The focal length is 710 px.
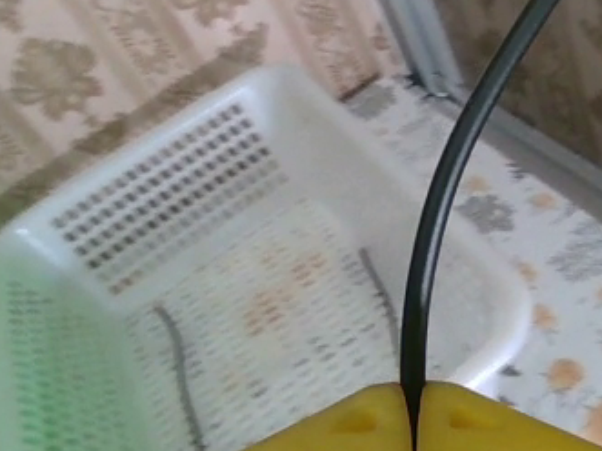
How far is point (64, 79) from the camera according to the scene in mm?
580

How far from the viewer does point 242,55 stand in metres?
0.626

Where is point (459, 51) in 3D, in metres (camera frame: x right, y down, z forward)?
(0.147, -0.162, 0.640)

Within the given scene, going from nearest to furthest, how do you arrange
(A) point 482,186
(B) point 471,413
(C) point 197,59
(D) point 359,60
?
(B) point 471,413 < (A) point 482,186 < (C) point 197,59 < (D) point 359,60

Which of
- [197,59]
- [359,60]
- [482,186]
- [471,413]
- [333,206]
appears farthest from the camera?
[359,60]

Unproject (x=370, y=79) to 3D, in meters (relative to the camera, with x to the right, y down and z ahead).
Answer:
(0.068, -0.144, 0.689)

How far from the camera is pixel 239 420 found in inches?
18.44

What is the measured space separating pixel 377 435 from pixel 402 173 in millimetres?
331

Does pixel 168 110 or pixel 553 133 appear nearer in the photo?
pixel 553 133

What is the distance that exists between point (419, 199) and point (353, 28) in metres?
0.321

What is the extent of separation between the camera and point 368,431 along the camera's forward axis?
3.20 inches

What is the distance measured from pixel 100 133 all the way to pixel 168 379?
21.8 centimetres

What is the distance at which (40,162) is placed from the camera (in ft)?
1.991

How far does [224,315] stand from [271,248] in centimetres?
6.3

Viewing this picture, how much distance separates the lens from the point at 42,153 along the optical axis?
60.3 centimetres

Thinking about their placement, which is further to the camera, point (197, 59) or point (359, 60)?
point (359, 60)

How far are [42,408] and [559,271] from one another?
317 mm

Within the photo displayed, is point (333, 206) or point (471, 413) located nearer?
point (471, 413)

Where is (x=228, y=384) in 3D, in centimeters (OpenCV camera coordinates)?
(-4.6, 10.4, 49.3)

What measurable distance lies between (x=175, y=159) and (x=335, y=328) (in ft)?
0.619

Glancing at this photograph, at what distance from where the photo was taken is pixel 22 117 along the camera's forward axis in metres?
0.583

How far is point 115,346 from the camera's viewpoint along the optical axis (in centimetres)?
55.5

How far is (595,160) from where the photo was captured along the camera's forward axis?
53.2 centimetres
